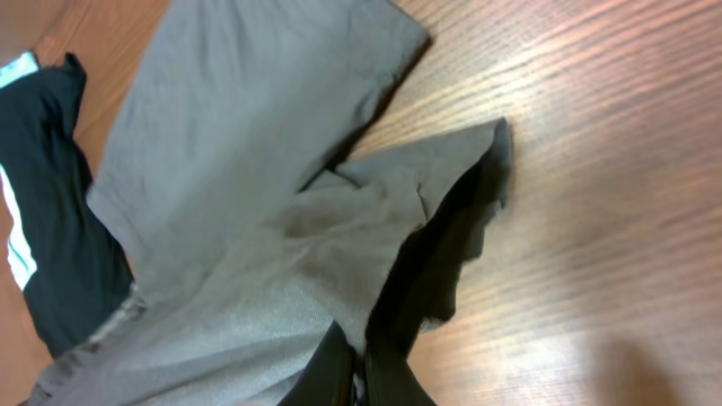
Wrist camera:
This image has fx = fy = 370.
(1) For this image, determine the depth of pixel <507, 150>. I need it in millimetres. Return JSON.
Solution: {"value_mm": 303}
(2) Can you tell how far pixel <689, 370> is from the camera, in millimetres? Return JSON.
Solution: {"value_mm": 281}
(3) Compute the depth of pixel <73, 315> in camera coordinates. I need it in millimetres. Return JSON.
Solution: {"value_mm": 604}
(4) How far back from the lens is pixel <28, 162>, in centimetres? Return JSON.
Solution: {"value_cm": 62.0}
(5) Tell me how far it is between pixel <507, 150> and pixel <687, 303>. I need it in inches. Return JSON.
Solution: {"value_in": 6.9}
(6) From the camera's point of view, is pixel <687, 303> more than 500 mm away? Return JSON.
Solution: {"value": false}
